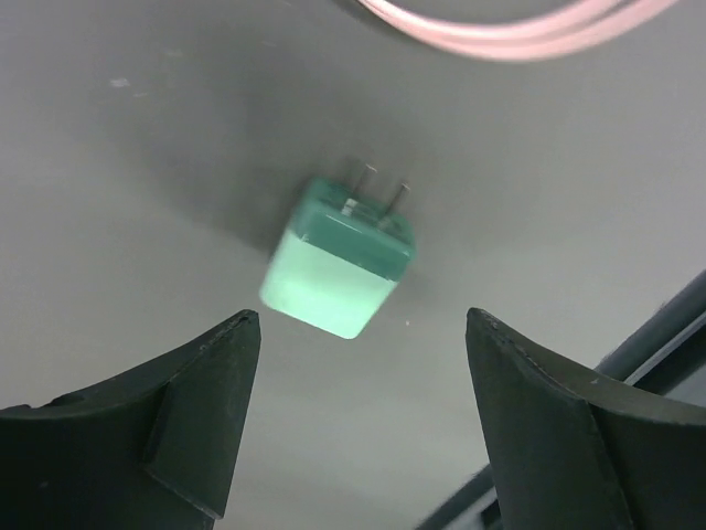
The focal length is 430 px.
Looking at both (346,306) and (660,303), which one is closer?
(346,306)

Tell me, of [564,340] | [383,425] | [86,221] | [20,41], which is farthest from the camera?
[383,425]

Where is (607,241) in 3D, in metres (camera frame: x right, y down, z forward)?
(0.097, -0.010, 0.167)

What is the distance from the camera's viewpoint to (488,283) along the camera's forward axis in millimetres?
177

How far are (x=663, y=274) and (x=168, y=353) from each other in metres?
0.19

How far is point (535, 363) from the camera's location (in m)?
0.09

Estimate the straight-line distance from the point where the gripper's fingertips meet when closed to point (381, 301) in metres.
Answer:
0.01

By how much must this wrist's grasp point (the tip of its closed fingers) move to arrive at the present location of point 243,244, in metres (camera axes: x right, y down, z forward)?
(-0.046, -0.027, 0.019)

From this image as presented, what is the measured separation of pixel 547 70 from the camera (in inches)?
5.35

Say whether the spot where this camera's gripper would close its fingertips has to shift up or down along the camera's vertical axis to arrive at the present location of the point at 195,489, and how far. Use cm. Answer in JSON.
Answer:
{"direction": "down", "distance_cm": 3.1}

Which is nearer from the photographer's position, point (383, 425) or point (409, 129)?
point (409, 129)

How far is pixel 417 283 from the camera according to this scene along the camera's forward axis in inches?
6.98

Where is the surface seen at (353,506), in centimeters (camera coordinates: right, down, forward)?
(-0.3, 14.7, 26.1)

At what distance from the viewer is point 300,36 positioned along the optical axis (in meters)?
0.13

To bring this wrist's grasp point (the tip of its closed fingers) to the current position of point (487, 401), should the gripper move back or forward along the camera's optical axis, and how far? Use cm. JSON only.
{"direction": "back", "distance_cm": 2.6}

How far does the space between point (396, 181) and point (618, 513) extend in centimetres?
11.6

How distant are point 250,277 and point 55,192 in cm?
7.7

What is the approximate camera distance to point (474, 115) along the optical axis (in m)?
0.14

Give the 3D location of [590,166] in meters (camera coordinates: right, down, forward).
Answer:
(0.082, -0.035, 0.152)

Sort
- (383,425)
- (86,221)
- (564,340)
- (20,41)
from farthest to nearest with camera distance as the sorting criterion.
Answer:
(383,425), (564,340), (86,221), (20,41)

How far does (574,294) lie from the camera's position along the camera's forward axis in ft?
0.59

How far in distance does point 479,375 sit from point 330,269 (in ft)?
0.19

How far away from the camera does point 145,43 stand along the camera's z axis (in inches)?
5.21

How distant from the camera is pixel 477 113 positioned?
0.468 ft

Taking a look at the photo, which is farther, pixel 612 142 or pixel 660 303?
pixel 660 303

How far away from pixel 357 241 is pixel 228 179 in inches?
2.13

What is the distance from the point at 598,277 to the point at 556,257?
0.02 meters
